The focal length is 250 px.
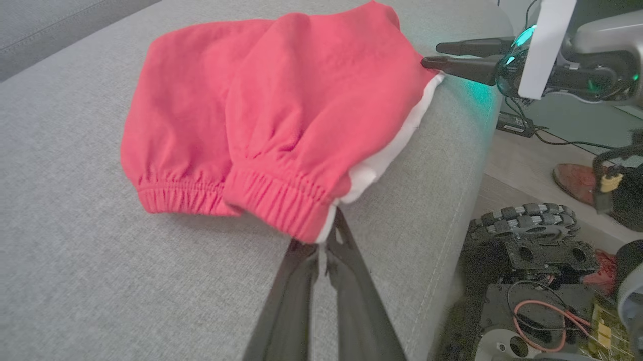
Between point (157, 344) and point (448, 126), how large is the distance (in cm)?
29.3

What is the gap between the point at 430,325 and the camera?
0.16 meters

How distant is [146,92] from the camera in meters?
0.15

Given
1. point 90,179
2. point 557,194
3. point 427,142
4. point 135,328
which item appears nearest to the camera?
point 135,328

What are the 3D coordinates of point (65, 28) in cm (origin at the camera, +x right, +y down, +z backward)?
(-43.6, -27.9, -38.5)

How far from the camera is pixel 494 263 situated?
1.393ft

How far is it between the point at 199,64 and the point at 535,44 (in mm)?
265

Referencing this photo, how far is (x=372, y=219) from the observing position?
185mm

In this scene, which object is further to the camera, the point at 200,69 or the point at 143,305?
the point at 200,69

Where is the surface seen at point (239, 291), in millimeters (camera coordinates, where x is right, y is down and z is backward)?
(-49, 60, -146)

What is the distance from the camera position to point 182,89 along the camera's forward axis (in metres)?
0.16

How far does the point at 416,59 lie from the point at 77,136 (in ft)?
1.01

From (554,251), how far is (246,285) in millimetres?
516

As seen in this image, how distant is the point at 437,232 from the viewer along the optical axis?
196 mm

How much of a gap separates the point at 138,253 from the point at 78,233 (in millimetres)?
43

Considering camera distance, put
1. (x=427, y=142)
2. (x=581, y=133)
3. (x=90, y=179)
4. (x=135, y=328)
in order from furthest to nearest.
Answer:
1. (x=581, y=133)
2. (x=427, y=142)
3. (x=90, y=179)
4. (x=135, y=328)

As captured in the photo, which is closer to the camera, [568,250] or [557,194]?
[568,250]

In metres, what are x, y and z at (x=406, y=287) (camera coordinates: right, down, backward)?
(0.059, 0.067, -0.169)

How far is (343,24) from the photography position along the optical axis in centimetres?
21.6

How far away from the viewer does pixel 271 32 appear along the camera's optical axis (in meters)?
0.17

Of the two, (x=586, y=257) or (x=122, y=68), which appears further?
(x=586, y=257)

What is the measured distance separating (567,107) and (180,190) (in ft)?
3.78

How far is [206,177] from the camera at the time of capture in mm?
146
